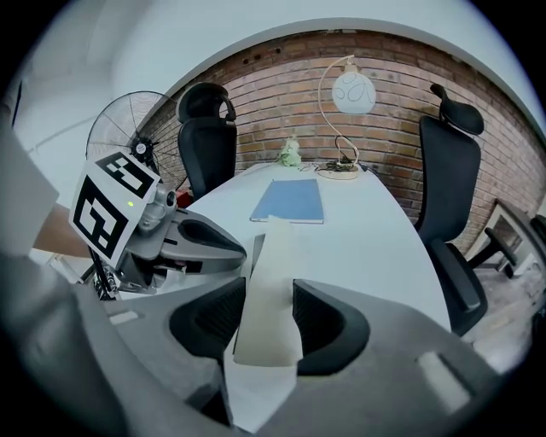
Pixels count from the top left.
Question: Say which is nearer to the lens: point (271, 261) or point (326, 275).
Answer: Point (326, 275)

Question: Say which is nearer to the lens: point (306, 212) or point (166, 199).
Answer: Point (166, 199)

Question: Say which is nearer to the lens: point (205, 134) or point (319, 292).
Answer: Point (319, 292)

Question: How far off is point (370, 137) from whoever took this picture?
Answer: Approximately 48.1 cm

Question: What is the distance between point (370, 137) and point (306, 212), measured point to point?
Answer: Approximately 60.5 cm

Question: dist point (166, 199) to point (326, 275)?
Answer: Approximately 20.9 cm

Question: How far does point (205, 134) sit from point (319, 292)?
Answer: Approximately 50.7 cm

